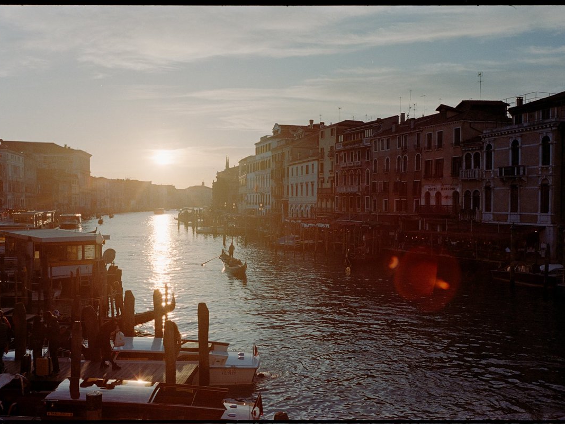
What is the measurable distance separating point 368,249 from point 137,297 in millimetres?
26613

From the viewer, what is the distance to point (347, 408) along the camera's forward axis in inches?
582

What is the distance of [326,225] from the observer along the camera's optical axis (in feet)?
197

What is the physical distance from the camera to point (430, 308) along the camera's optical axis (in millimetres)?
27039

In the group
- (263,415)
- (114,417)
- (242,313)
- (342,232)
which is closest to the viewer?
(114,417)

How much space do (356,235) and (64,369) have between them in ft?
152

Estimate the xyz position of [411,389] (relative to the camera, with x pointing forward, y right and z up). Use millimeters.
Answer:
(15964, 4145, -5721)

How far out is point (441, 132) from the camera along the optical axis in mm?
48518

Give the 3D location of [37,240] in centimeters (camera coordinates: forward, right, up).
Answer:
(2686, -1323, -153)

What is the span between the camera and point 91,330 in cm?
1576

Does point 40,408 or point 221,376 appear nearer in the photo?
point 40,408

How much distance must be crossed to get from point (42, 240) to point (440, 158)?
36.6 metres

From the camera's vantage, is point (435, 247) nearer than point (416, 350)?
No

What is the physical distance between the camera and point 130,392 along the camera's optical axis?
1121cm

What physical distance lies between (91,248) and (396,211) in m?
35.6

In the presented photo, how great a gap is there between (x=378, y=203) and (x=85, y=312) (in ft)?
147

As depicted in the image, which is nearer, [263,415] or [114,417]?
[114,417]

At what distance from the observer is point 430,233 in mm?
45340

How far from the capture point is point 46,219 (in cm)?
6293

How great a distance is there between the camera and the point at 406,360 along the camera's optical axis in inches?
731

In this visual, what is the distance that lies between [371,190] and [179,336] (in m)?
44.6

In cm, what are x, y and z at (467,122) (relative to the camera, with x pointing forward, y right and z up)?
(4595, 1714, 832)

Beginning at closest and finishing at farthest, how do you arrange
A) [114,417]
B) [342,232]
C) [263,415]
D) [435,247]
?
[114,417] → [263,415] → [435,247] → [342,232]
